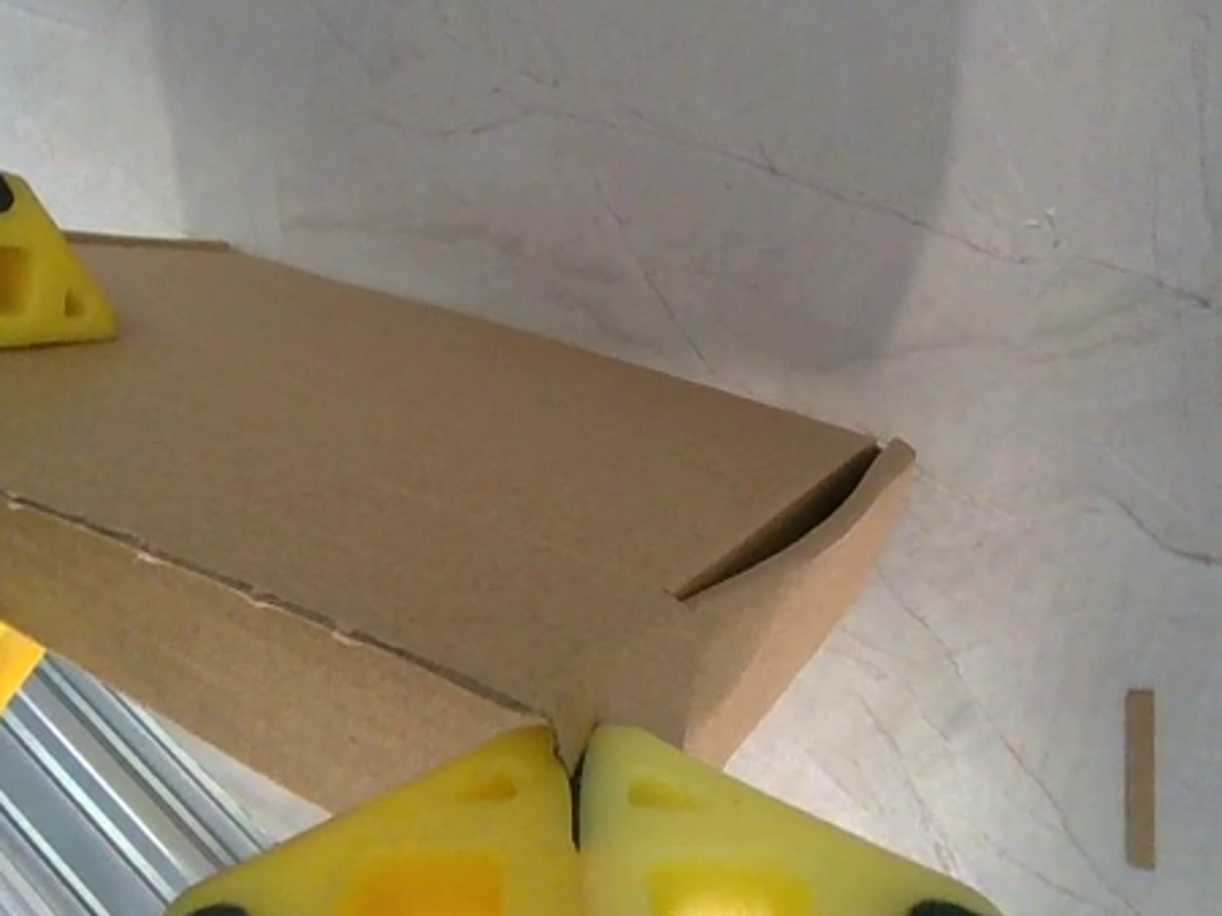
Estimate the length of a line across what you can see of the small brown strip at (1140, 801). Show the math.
Real size ≈ 4.0 cm
Edges: (1140, 689), (1140, 868)
Size in the image = 868 − 689 = 179 px
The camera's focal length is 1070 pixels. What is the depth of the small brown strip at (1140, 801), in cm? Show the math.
Depth = focal length × real size / size in the image = 1070 × 4.0 / 179 = 23.9 cm
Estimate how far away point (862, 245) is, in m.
0.246
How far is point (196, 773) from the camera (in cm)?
34.3
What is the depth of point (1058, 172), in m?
0.228
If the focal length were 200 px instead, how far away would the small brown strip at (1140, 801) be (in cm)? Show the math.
Depth = focal length × real size / size in the image = 200 × 4.0 / 179 = 4.5 cm
